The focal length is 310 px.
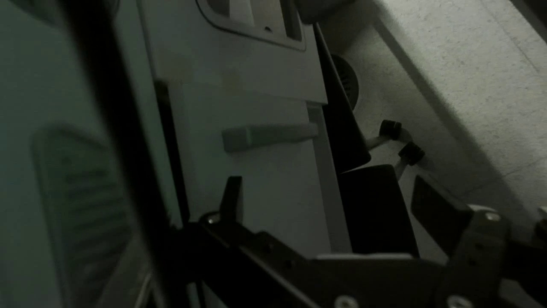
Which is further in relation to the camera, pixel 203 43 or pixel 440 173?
pixel 440 173

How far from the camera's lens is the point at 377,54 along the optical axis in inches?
35.13

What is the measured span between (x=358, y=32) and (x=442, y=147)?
399 mm

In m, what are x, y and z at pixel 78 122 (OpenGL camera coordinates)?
(-0.078, 0.013, -0.125)

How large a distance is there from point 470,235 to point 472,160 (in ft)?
2.752

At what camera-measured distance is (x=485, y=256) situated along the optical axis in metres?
0.085

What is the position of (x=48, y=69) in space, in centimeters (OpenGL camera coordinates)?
(-8.5, 3.2, -11.8)

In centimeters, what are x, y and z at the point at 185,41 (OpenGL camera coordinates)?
(-5.4, 6.8, -19.0)

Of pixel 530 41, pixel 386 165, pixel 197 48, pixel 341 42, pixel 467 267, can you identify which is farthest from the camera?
pixel 341 42

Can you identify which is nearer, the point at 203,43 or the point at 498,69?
the point at 203,43

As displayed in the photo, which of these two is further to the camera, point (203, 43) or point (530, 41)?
point (530, 41)

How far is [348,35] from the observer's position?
92.6 centimetres

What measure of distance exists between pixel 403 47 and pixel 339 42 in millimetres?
181

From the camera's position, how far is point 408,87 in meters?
0.862

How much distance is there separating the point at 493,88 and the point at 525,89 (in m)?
0.062

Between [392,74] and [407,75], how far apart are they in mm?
41

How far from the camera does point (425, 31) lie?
83.1 centimetres

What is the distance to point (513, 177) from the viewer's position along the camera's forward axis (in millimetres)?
768

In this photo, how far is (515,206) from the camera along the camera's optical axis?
0.770m

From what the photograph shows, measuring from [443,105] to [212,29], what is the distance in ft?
2.571

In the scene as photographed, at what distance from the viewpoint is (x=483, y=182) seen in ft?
2.617

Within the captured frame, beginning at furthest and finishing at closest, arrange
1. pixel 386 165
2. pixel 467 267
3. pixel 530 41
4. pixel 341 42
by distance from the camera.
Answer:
pixel 341 42, pixel 530 41, pixel 386 165, pixel 467 267

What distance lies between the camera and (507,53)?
0.754m
